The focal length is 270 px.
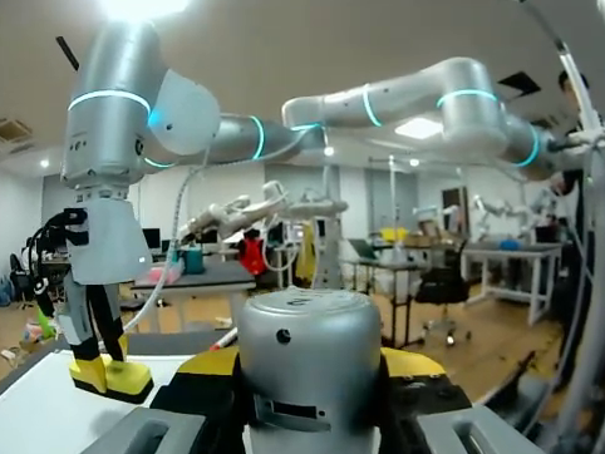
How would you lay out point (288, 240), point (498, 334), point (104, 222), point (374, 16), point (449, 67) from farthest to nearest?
point (288, 240) > point (498, 334) > point (374, 16) > point (449, 67) > point (104, 222)

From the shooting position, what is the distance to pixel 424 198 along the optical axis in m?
5.15

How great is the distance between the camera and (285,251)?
16.170 feet

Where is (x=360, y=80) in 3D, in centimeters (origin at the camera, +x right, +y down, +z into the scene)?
(62.8, -163.9, 259.9)

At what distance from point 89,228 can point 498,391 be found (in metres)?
1.14

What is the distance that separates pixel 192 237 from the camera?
1.52 m

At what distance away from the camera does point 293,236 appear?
5.23 meters

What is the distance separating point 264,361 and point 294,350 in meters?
0.01

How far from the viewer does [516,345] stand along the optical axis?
1.52 meters

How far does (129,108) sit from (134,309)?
2.51 meters

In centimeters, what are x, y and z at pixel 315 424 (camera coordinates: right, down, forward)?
(0.3, 6.3, 6.8)

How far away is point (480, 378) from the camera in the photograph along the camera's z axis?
1.26 meters

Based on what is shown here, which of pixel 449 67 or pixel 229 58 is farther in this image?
pixel 229 58

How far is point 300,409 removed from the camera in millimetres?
70

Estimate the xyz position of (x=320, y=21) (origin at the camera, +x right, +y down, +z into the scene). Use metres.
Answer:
(0.121, -1.670, 1.684)

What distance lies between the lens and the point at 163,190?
4.25 meters

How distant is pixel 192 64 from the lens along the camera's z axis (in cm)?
211.8

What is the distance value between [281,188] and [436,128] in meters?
3.50

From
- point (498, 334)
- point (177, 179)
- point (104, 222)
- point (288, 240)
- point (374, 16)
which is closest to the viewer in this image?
point (104, 222)

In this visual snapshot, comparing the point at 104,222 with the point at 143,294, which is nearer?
the point at 104,222

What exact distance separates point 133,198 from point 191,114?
184.96 inches

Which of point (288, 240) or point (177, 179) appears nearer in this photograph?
point (177, 179)

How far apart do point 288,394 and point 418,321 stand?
291.4cm
